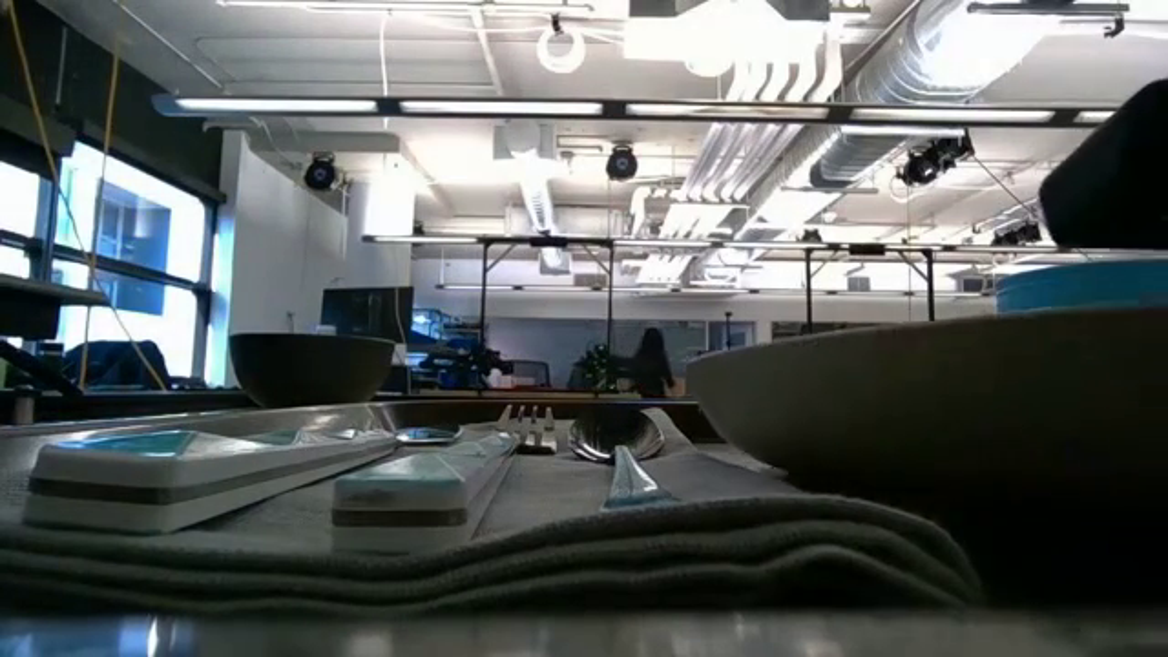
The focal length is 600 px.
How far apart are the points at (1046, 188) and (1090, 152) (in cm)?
1.7
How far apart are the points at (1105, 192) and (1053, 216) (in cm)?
1.9
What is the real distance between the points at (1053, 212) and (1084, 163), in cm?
1.5
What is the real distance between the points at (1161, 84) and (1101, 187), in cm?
2.5
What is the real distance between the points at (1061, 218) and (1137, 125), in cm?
2.8
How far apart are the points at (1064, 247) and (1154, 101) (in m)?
0.040
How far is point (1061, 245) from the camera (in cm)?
16.4
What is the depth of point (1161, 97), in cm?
13.8
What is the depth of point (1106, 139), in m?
0.144
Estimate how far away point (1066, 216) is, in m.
0.157
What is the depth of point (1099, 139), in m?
0.146
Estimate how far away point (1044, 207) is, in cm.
16.6
